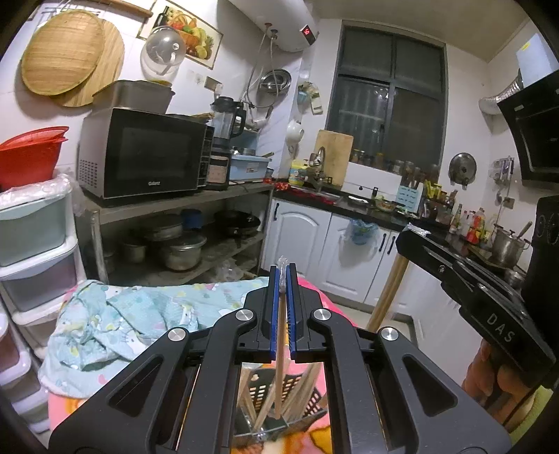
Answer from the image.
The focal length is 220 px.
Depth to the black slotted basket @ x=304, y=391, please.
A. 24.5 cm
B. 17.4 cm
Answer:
A
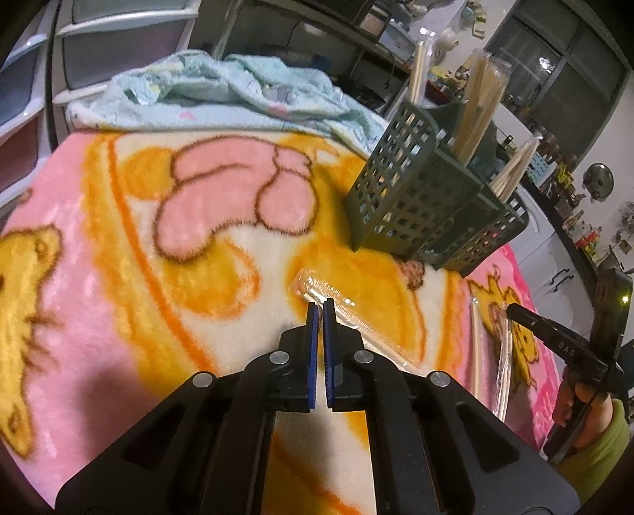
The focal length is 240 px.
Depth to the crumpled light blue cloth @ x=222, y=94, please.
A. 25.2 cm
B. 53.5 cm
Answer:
A
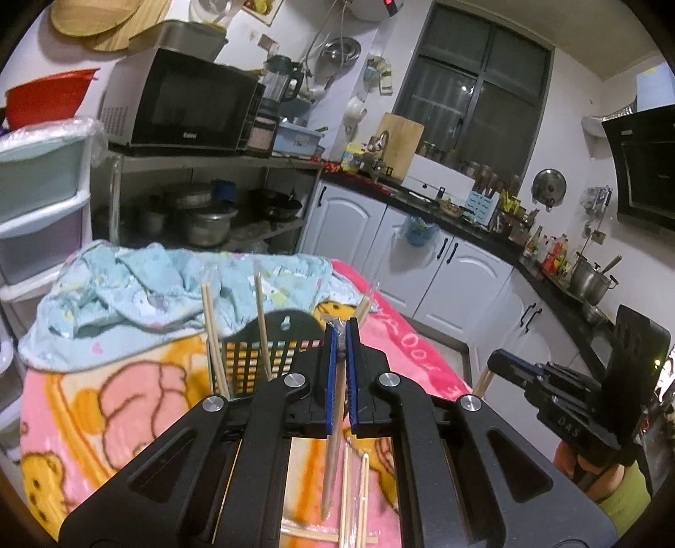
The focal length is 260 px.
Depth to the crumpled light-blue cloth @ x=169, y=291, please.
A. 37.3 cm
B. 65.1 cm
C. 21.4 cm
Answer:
A
